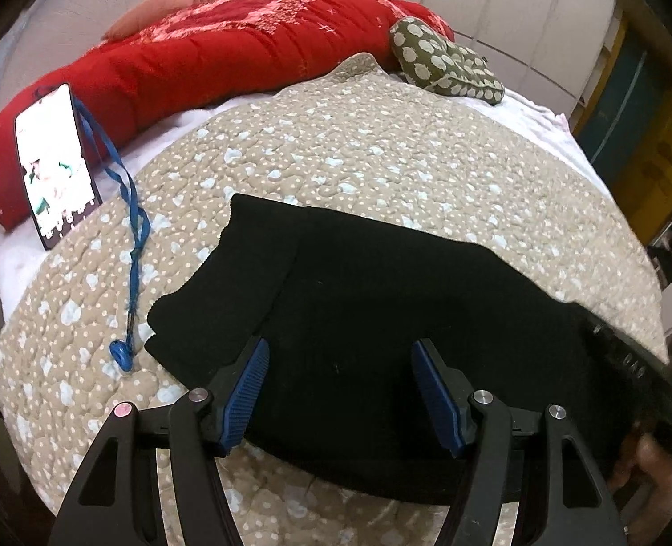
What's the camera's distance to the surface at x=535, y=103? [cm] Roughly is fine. 127
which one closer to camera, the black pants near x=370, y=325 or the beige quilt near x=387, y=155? black pants
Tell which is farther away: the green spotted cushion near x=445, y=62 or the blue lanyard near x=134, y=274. green spotted cushion
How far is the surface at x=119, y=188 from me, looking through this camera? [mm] 183
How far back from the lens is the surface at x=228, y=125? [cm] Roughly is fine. 24
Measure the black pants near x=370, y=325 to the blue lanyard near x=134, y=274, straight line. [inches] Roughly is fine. 6
